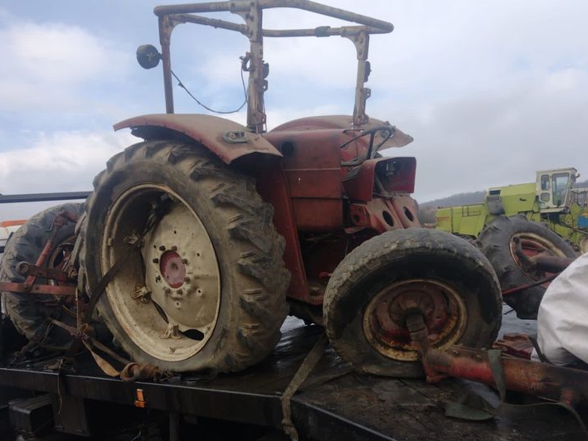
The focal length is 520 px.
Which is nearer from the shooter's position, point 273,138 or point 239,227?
point 239,227

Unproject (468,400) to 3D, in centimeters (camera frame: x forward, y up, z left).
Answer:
(220, -77, -74)

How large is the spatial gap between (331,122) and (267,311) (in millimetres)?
2151

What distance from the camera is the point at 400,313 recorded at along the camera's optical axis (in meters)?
2.58

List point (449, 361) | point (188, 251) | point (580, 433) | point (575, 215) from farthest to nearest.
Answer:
1. point (575, 215)
2. point (188, 251)
3. point (449, 361)
4. point (580, 433)

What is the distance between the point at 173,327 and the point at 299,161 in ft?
4.57

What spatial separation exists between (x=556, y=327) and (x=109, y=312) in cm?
275

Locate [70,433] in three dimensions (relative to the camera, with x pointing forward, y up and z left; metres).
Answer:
(4.14, -1.72, 1.81)

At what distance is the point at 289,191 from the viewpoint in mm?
3424

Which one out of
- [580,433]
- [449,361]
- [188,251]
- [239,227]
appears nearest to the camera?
[580,433]

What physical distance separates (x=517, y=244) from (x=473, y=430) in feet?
8.17

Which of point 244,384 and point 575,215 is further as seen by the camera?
point 575,215

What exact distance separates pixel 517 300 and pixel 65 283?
3.39m

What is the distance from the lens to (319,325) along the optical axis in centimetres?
371

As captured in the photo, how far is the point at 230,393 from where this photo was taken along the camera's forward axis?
264 cm

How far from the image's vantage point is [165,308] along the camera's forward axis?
3494mm

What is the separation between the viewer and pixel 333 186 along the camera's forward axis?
10.9 ft

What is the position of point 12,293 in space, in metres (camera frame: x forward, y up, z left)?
(4.56, -0.64, 2.47)

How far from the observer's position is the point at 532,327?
12.3 ft

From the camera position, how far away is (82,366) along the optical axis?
3.88 m

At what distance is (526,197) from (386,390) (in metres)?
17.3

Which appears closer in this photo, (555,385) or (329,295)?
(555,385)

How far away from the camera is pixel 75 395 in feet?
12.3
